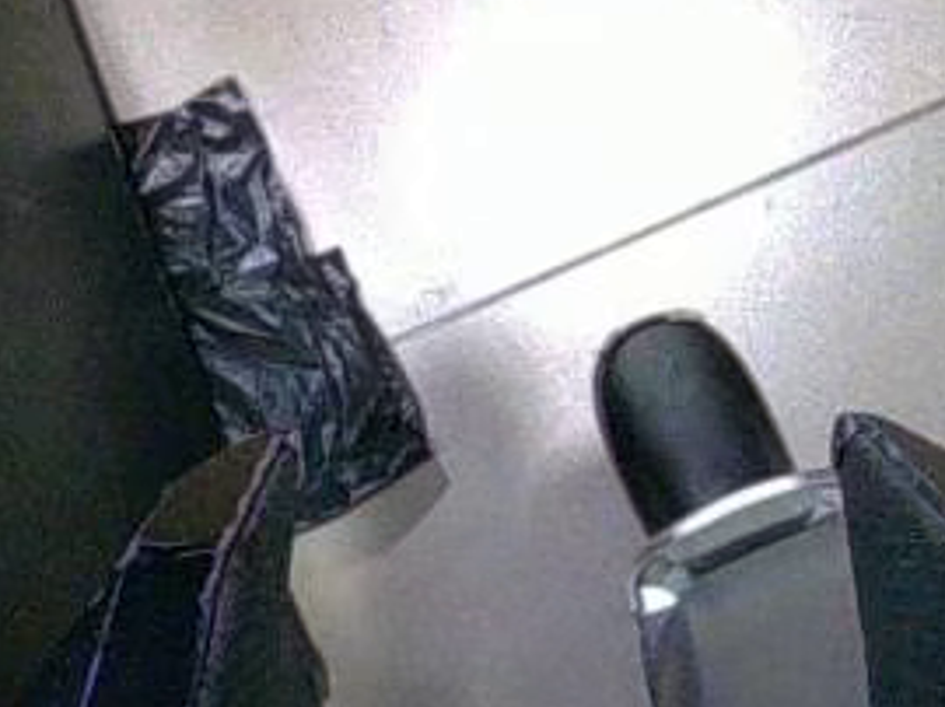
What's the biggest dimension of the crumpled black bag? close to 202 mm
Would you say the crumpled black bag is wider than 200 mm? No.
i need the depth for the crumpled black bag Its depth is about 662 mm.
